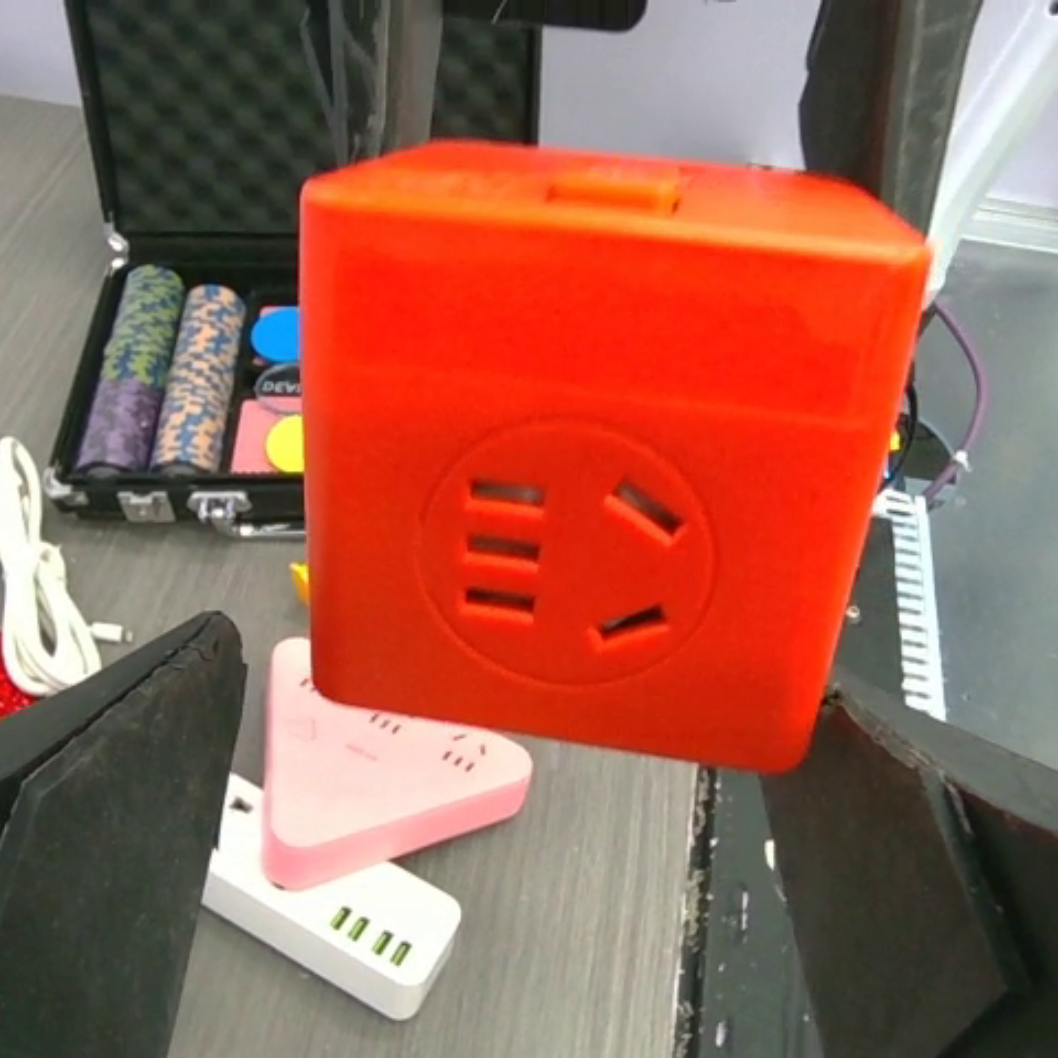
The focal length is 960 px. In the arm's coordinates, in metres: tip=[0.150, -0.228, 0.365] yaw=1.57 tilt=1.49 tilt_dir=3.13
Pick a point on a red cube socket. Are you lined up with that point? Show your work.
Red cube socket: pixel (609, 331)
Where the gripper would land, going straight down: (495, 648)
Error right in the image ≈ 0.010 m
Error up in the image ≈ -0.006 m (as if seen from straight overhead; perspective puts the point's pixel above the landing spot)
Image right, in the arm's axes = (cos(yaw), sin(yaw)) = (cos(1.57), sin(1.57)) = (0.001, 1.000)
Image up, in the arm's axes = (-sin(yaw), cos(yaw)) = (-1.000, 0.001)
Move = error right · image right + error up · image up = 0.010 · (0.001, 1.000) + (-0.006) · (-1.000, 0.001) = (0.006, 0.010) m
Target = tip + move = (0.150, -0.228) + (0.006, 0.010) = (0.156, -0.218) m
Length of the move = √(0.006² + 0.010²) = 0.012 m
Lined up (within 0.02 m)? 0.012 < 0.02, so yes
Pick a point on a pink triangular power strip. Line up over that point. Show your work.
Pink triangular power strip: pixel (382, 781)
Where the gripper would land, going straight down: (495, 648)
Error right in the image ≈ -0.050 m
Error up in the image ≈ 0.095 m (as if seen from straight overhead; perspective puts the point's pixel below the landing spot)
Image right, in the arm's axes = (cos(yaw), sin(yaw)) = (cos(1.57), sin(1.57)) = (0.001, 1.000)
Image up, in the arm's axes = (-sin(yaw), cos(yaw)) = (-1.000, 0.001)
Move = error right · image right + error up · image up = -0.050 · (0.001, 1.000) + 0.095 · (-1.000, 0.001) = (-0.095, -0.050) m
Target = tip + move = (0.150, -0.228) + (-0.095, -0.050) = (0.055, -0.278) m
Length of the move = √((-0.095)² + (-0.050)²) = 0.107 m
Lined up to begin with (within 0.02 m)? 0.107 ≥ 0.02, so no
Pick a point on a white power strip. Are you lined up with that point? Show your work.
White power strip: pixel (362, 926)
Where the gripper would land, going straight down: (495, 648)
Error right in the image ≈ -0.055 m
Error up in the image ≈ 0.031 m (as if seen from straight overhead; perspective puts the point's pixel below the landing spot)
Image right, in the arm's axes = (cos(yaw), sin(yaw)) = (cos(1.57), sin(1.57)) = (0.001, 1.000)
Image up, in the arm's axes = (-sin(yaw), cos(yaw)) = (-1.000, 0.001)
Move = error right · image right + error up · image up = -0.055 · (0.001, 1.000) + 0.031 · (-1.000, 0.001) = (-0.031, -0.055) m
Target = tip + move = (0.150, -0.228) + (-0.031, -0.055) = (0.119, -0.283) m
Length of the move = √((-0.031)² + (-0.055)²) = 0.063 m
Lined up (within 0.02 m)? 0.063 ≥ 0.02, so no
